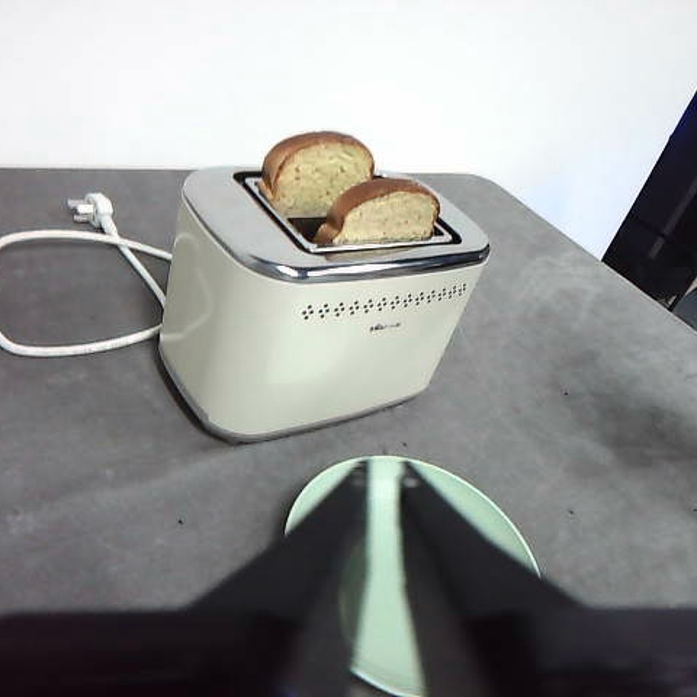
The estimated depth of the toaster @ (315, 312) from the camera is 18.4 inches.
Looking down the gripper's axis, the fingertips are behind the bread @ (379, 217) by 15.1 inches.
Measured against the claw, the toaster @ (315, 312) lies left.
